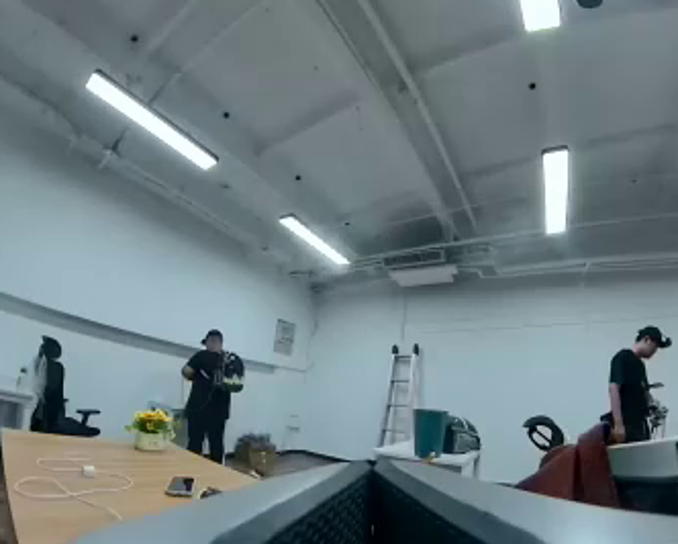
Q1. Between the point at (x=446, y=78) and the point at (x=572, y=393), what's closest to the camera? Reply in plain English.
A1. Looking at the point at (x=446, y=78) and the point at (x=572, y=393), the camera sits closer to the point at (x=446, y=78).

Q2. Give the depth of the point at (x=94, y=205) relative to the camera. Reply in plain English.
A2. From the lens, the point at (x=94, y=205) is about 2.88 metres away.

Q3. Identify whichever of the point at (x=299, y=238) and the point at (x=603, y=74) lies farther from the camera. Reply in plain English.
A3. Out of the point at (x=299, y=238) and the point at (x=603, y=74), the one further from the camera is the point at (x=299, y=238).

